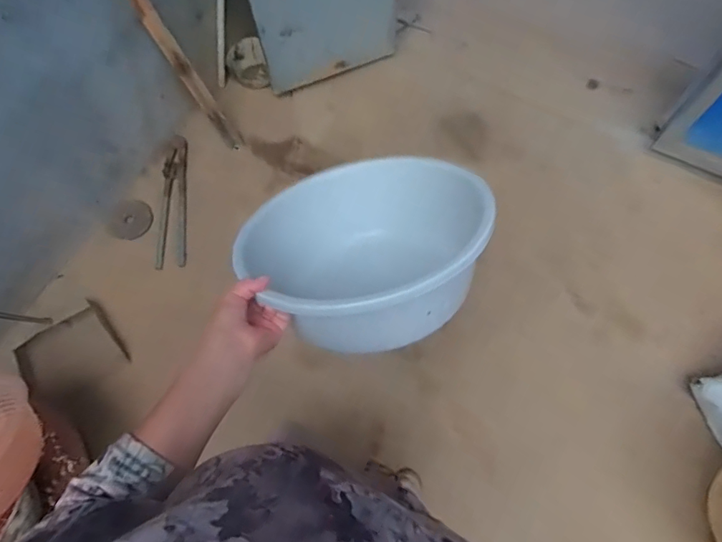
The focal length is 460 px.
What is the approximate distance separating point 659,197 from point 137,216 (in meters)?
1.86

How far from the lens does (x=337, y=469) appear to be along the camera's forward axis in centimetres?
33.6

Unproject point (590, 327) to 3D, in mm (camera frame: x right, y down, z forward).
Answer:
(743, 184, 1483)

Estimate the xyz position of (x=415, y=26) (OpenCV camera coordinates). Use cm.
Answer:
(22.3, -99.6, 186.6)

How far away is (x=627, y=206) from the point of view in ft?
5.63

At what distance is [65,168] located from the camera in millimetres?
1377

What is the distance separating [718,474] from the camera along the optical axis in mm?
1239

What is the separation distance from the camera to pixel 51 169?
1344 mm

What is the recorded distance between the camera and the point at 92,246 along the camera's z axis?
5.097ft

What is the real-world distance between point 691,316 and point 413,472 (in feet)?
3.51

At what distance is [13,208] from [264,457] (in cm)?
138.2

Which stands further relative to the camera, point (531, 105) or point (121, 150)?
point (531, 105)

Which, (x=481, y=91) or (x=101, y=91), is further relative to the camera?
(x=481, y=91)

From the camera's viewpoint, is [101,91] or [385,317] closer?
[385,317]

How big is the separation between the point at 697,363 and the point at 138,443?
157.2 centimetres

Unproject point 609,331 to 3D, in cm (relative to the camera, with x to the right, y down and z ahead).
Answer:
(79.5, 19.3, 146.4)

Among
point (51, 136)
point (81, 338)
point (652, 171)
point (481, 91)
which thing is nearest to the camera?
point (51, 136)

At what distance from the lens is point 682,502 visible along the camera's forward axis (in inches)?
51.00

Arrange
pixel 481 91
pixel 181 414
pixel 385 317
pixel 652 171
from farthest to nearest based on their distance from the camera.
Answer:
1. pixel 481 91
2. pixel 652 171
3. pixel 385 317
4. pixel 181 414

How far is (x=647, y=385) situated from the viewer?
4.609ft

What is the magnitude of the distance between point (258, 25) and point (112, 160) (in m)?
0.64

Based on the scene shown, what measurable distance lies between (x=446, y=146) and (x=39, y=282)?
145.6 centimetres

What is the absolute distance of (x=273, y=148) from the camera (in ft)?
5.51
